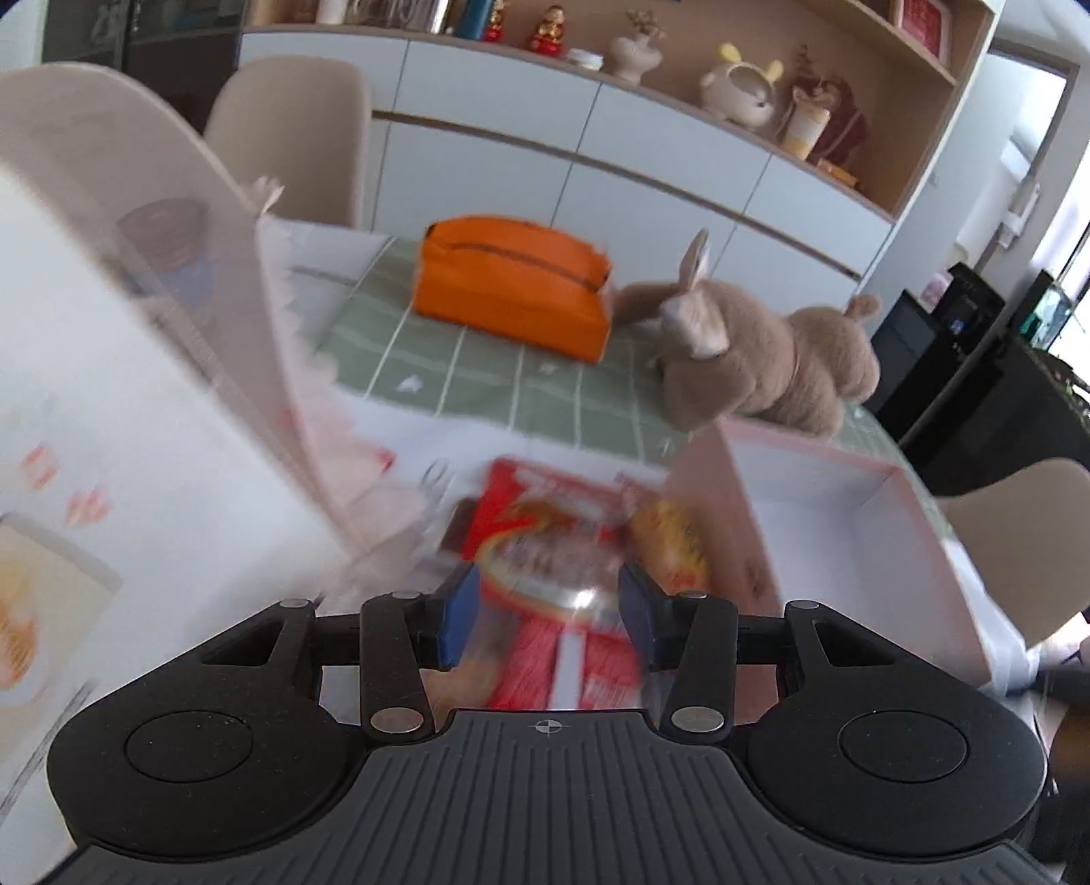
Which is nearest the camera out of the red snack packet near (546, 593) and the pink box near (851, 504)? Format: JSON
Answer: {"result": "red snack packet"}
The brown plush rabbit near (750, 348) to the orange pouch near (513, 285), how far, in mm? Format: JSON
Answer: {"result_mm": 182}
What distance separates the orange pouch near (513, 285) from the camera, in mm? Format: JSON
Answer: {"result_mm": 362}
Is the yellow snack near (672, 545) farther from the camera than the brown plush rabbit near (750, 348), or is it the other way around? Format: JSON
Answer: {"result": "brown plush rabbit"}
